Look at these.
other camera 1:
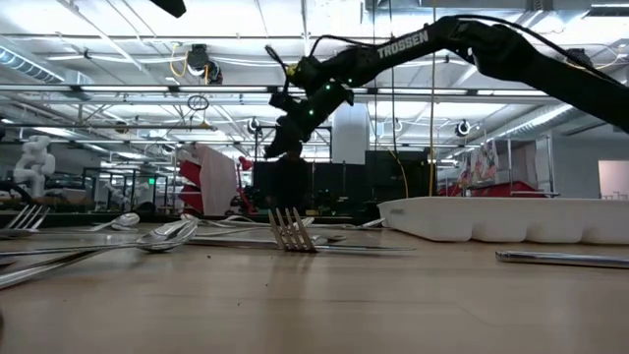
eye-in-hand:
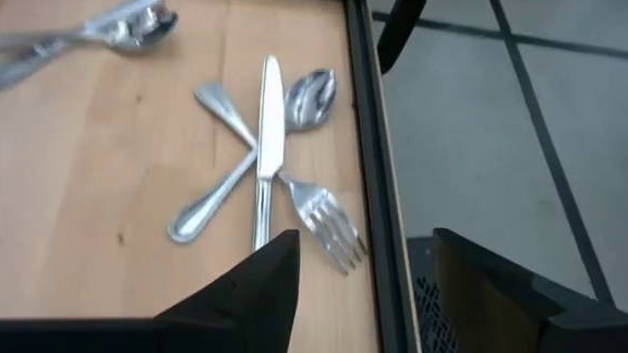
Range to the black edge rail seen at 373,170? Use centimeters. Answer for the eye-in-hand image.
It's about 27.6 cm away.
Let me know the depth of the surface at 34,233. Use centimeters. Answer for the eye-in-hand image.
Estimated at 22.7 cm.
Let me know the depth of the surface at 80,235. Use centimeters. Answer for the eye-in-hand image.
I'd estimate 23.1 cm.
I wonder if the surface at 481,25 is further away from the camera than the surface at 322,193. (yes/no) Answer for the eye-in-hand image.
yes
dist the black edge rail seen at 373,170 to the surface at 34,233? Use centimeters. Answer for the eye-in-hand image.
About 23.1 cm, straight-line.
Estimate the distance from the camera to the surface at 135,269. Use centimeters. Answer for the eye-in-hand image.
Close to 22.8 cm.
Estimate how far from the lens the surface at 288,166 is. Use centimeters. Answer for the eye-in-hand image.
Around 27.7 cm.
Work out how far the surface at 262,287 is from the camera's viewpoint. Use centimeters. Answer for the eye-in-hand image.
About 6.8 cm from the camera.
